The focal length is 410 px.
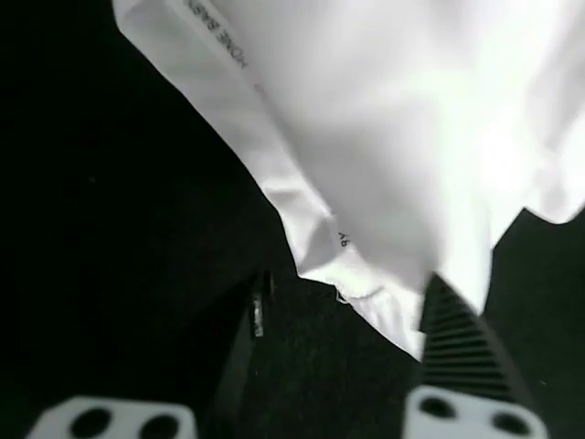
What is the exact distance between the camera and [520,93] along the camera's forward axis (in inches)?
5.99

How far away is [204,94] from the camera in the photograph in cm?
14.5

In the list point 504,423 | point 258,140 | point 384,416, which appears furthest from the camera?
point 384,416

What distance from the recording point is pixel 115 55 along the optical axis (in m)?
0.15

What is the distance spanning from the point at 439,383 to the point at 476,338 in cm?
2.0

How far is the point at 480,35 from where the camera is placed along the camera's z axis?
14.4 cm

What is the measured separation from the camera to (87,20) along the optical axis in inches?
5.92

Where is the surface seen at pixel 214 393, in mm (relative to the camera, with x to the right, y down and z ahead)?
(-16, 38, 88)

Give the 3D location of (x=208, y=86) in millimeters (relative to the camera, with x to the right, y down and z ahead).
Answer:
(-27, -44, 143)

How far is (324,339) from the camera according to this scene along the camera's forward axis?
17.5 centimetres

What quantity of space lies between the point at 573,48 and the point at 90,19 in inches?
6.75

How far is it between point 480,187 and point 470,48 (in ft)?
0.16

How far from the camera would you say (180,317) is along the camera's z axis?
0.568 feet

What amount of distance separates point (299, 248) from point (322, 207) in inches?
0.72

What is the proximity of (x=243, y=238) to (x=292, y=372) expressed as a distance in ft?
0.20

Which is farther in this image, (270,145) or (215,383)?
(270,145)

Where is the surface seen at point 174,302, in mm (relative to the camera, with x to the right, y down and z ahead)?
(-47, 37, 172)

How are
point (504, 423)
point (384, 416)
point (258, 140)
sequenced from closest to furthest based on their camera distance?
point (504, 423) < point (258, 140) < point (384, 416)

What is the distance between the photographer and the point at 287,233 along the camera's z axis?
0.526 feet

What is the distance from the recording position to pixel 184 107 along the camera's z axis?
0.16 meters

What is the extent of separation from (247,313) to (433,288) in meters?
0.06

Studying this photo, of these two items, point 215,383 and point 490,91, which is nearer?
point 215,383
